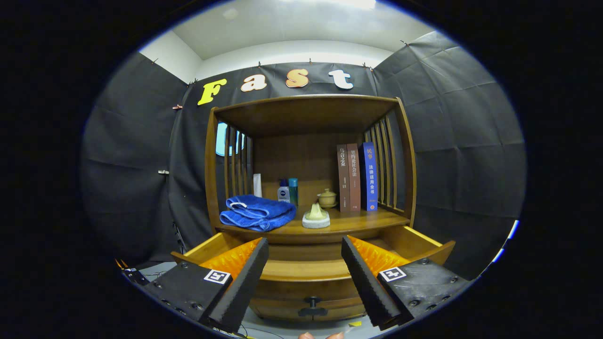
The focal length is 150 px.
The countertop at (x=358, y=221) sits 398 millimetres from the camera.
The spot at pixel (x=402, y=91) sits 848 millimetres from the camera.
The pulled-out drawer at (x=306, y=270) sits 311 millimetres from the camera.
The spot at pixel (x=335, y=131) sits 647 millimetres from the camera.
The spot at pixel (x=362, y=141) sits 683 millimetres from the camera.
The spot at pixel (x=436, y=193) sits 656 millimetres from the camera.
